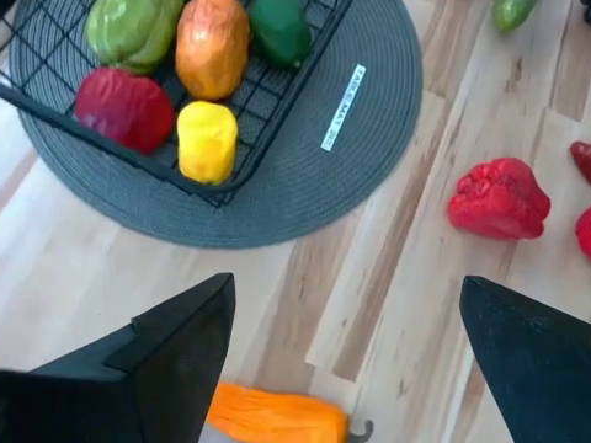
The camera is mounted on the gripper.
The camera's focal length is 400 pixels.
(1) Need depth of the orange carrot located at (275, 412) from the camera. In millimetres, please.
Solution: 279
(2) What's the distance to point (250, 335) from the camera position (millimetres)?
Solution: 313
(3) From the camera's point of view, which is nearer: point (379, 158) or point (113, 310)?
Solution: point (113, 310)
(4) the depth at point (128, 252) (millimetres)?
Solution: 322
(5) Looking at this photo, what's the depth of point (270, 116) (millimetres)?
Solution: 358
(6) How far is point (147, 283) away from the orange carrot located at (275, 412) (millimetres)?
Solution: 138
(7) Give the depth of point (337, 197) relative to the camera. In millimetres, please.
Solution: 346
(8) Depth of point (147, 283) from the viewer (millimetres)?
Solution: 318
